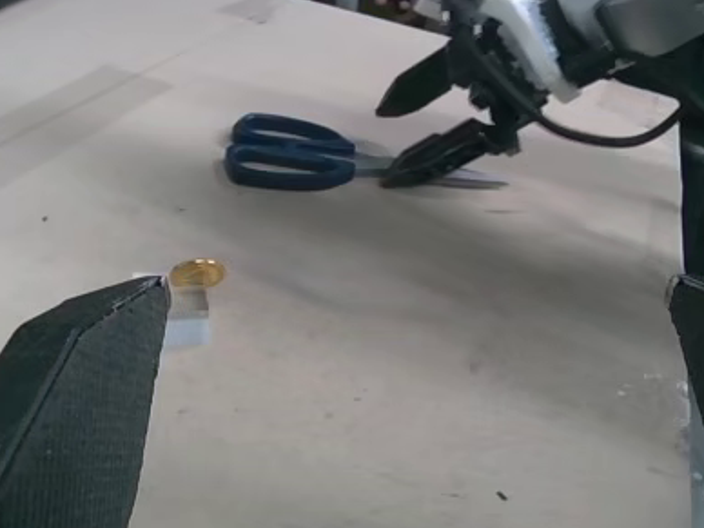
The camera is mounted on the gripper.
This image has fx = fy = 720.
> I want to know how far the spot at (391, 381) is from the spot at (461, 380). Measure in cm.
3.1 centimetres
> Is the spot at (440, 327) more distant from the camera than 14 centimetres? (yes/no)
yes
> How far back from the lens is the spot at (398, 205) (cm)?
41.2 centimetres
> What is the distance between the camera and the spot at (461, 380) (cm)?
30.5 centimetres
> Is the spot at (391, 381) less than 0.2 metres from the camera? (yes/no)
no
